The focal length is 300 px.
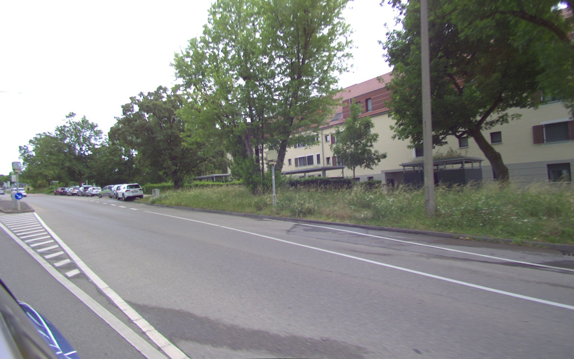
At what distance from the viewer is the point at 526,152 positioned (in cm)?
2230

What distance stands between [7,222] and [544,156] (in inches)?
1281

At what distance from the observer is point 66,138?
57037 mm

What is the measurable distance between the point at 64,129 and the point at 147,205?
158ft

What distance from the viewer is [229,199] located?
1743cm

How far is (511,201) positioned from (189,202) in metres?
16.2

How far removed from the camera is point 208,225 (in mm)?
11224

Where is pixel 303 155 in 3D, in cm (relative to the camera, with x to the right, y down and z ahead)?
(307, -334, 4398)

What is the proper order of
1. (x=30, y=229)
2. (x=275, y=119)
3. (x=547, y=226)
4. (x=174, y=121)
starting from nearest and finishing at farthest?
(x=547, y=226) < (x=30, y=229) < (x=275, y=119) < (x=174, y=121)

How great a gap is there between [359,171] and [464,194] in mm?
21411

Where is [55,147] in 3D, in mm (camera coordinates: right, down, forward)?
(-44601, -5833, 58591)

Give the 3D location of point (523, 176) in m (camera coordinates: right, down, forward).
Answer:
(18.12, -0.12, 22.46)

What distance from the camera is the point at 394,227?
914 centimetres

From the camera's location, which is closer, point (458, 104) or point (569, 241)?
point (569, 241)

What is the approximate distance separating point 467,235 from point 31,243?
11.5 meters

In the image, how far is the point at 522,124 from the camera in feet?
73.4

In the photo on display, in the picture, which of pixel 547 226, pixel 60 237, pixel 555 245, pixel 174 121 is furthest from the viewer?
pixel 174 121

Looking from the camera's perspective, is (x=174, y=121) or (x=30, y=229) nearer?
(x=30, y=229)

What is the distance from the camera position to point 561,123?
68.4 feet

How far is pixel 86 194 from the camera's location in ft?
153

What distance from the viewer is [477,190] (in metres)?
12.6

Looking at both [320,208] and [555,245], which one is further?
[320,208]

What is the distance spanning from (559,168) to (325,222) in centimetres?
2073
